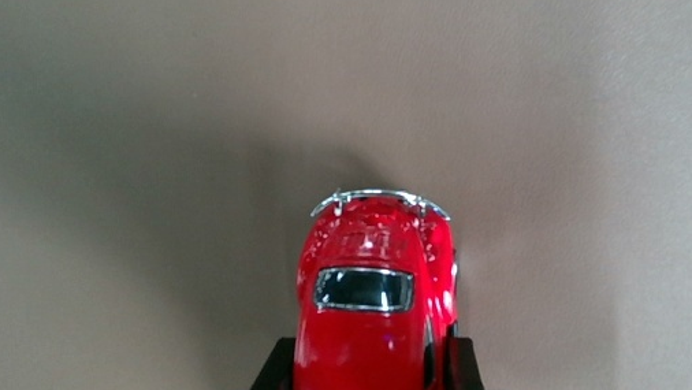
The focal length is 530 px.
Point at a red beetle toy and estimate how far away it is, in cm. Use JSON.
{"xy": [376, 282], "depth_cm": 12.6}
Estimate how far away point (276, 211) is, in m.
0.17
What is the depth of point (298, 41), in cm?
15.9
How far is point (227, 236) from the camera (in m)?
0.17
